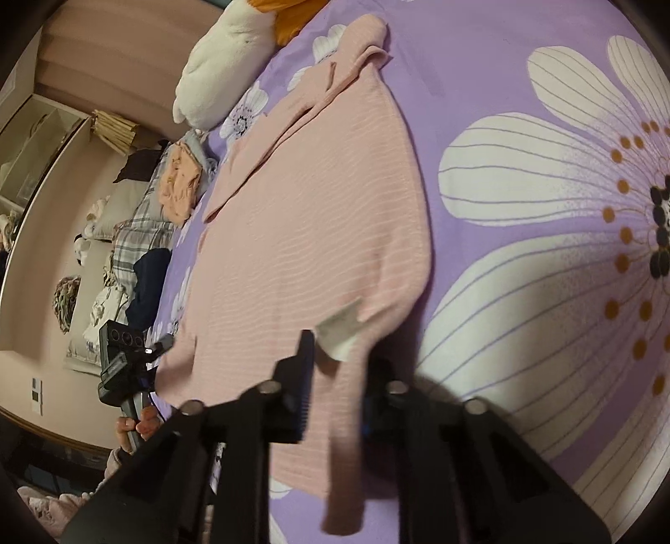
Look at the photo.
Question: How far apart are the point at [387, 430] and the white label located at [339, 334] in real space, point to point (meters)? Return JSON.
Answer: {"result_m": 0.045}

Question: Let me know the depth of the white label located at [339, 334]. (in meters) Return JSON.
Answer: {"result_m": 0.102}

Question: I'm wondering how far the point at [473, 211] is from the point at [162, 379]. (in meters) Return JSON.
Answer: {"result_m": 0.366}

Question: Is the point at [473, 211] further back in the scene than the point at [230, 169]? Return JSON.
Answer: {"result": false}

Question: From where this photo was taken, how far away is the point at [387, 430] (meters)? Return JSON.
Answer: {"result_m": 0.066}

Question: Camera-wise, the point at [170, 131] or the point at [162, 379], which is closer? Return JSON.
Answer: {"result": "point at [162, 379]"}

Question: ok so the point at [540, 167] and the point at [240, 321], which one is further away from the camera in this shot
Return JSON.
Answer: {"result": "point at [240, 321]"}

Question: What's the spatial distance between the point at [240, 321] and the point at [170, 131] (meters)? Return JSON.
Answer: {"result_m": 1.890}

